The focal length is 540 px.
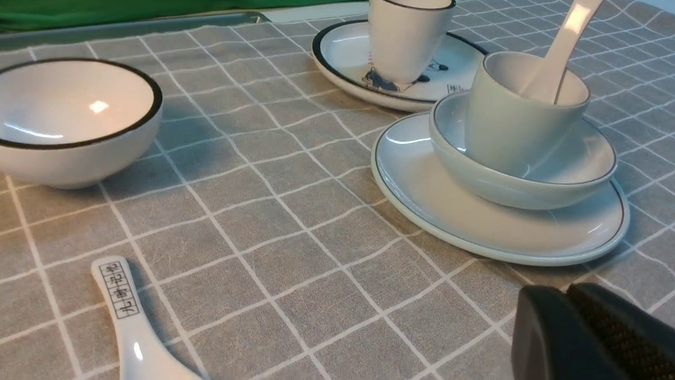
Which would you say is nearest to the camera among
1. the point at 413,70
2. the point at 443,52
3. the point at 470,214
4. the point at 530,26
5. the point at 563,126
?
the point at 563,126

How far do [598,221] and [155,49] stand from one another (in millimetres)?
416

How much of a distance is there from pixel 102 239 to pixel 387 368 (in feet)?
0.586

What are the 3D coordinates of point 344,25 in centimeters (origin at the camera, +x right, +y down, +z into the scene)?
(0.7, -17.6, 57.9)

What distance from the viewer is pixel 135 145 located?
1.088 feet

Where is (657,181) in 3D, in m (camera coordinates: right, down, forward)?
(0.265, -0.007, 0.448)

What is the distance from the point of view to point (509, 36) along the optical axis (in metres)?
0.683

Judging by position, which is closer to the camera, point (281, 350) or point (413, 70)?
point (281, 350)

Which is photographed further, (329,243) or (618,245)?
(618,245)

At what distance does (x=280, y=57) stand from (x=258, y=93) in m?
0.084

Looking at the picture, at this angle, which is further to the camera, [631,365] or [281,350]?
[281,350]

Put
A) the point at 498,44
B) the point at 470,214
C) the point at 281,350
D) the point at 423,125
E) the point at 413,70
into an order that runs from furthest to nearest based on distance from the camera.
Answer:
the point at 498,44
the point at 413,70
the point at 423,125
the point at 470,214
the point at 281,350

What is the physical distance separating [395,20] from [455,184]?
165mm

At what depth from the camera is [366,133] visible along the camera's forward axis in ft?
1.478

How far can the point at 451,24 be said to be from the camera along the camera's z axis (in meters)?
0.693

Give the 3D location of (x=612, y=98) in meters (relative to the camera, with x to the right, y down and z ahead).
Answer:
(0.291, -0.097, 0.573)

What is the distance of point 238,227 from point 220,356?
95 mm

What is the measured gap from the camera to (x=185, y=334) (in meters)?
0.276

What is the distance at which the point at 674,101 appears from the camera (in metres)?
0.585

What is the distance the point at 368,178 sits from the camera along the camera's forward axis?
0.400 m

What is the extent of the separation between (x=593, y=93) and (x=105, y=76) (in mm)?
475

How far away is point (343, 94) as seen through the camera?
0.502 meters

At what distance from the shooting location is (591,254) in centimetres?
33.5
